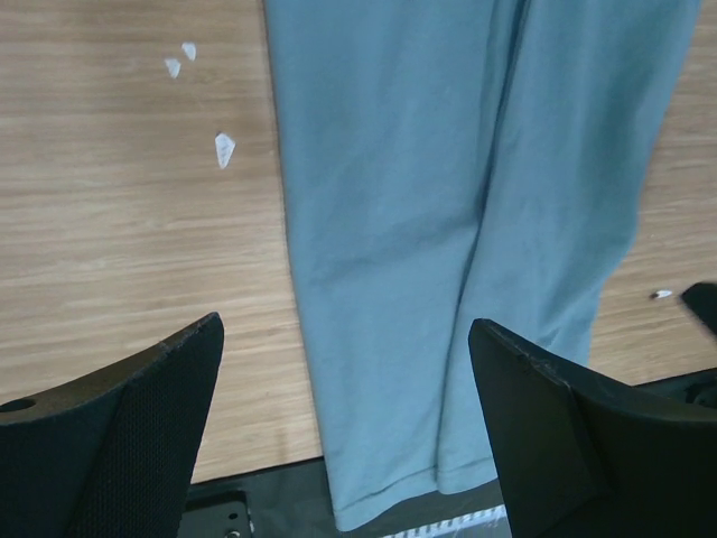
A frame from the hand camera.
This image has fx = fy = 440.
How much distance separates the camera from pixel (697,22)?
Somewhere near 256 millimetres.

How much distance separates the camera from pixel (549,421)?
Somewhere near 91 millimetres.

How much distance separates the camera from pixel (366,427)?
Somewhere near 317 millimetres.

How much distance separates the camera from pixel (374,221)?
Somewhere near 254 millimetres.

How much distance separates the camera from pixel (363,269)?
Somewhere near 265 millimetres.

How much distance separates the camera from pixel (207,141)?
Somewhere near 212 millimetres.

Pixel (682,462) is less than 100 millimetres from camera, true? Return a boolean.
true

